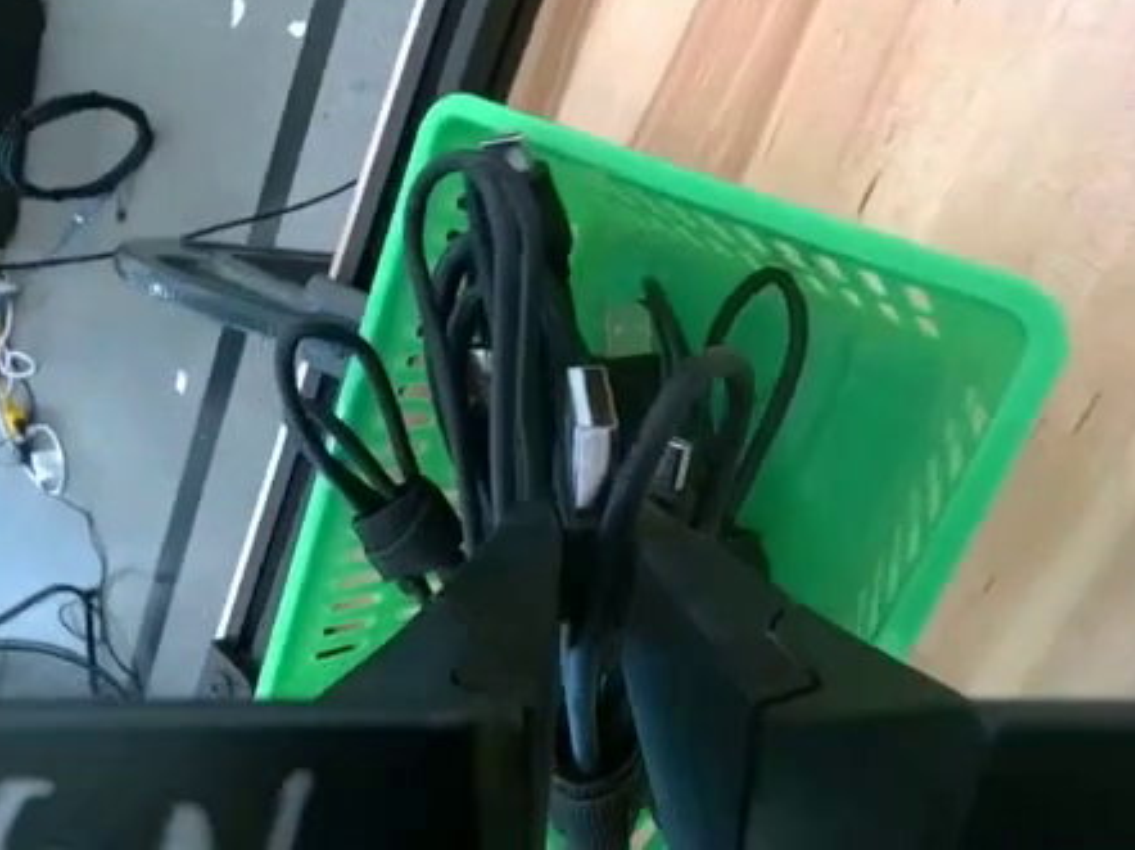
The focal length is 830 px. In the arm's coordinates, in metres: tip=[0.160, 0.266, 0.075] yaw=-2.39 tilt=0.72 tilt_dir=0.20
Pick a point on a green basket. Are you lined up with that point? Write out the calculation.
Green basket: at (853, 453)
Spot straight below the gripper: (797, 485)
Gap right in the image: about 0.011 m
Gap up in the image: about 0.007 m
Image right, in the arm's axes = (cos(yaw), sin(yaw)) = (cos(-2.39), sin(-2.39)) = (-0.731, -0.683)
Image up, in the arm's axes = (-sin(yaw), cos(yaw)) = (0.683, -0.731)
Move = gap right * image right + gap up * image up = 0.011 * (-0.731, -0.683) + 0.007 * (0.683, -0.731) = (-0.003, -0.013) m
Target = tip + move = (0.160, 0.266) + (-0.003, -0.013) = (0.157, 0.253) m
Distance to move = sqrt((-0.003)^2 + (-0.013)^2) = 0.013 m
Lined up (within 0.02 m)? 0.013 < 0.02, so yes
